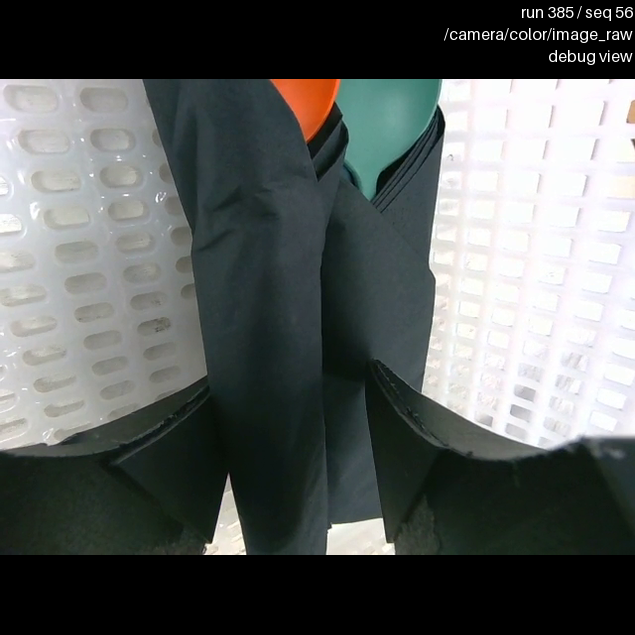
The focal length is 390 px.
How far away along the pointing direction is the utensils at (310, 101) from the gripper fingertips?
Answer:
0.7 centimeters
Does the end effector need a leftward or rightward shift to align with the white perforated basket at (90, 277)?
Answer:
Left
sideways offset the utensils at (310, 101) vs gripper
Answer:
Right by 0.4 centimeters
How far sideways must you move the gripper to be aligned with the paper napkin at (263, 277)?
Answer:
Left by 0.6 centimeters
